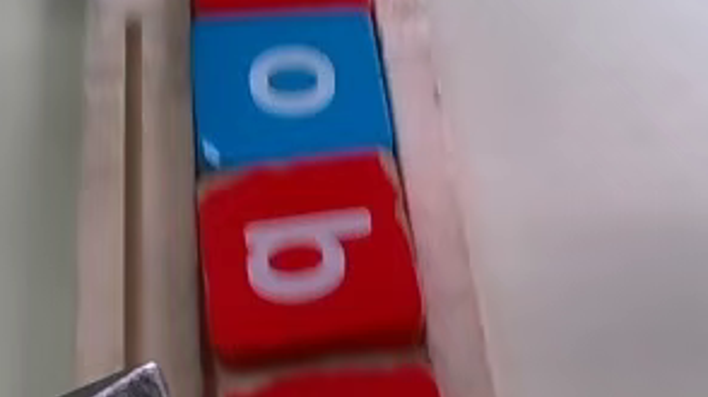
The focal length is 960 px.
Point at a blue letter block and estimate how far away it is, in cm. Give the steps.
Pixel: (287, 87)
Opposite edges: (192, 95), (382, 81)
Size in pixels = sqrt((382 - 192)^2 + (95 - 81)^2) = 191 px
Real size: about 3.2 cm
Depth = focal length * real size / size in pixels = 960 * 3.2 / 191 = 16.1 cm
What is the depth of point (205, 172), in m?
0.147
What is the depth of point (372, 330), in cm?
13.8
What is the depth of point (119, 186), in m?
0.148
